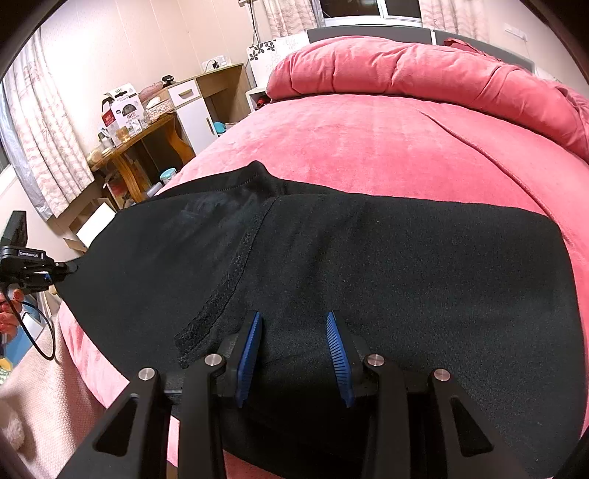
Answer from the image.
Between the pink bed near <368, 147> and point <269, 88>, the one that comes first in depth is the pink bed near <368, 147>.
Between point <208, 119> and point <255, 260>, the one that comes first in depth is point <255, 260>.
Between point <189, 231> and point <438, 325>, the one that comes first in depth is point <438, 325>.
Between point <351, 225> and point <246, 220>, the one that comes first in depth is point <351, 225>.
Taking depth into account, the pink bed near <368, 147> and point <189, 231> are 24.4 centimetres apart.
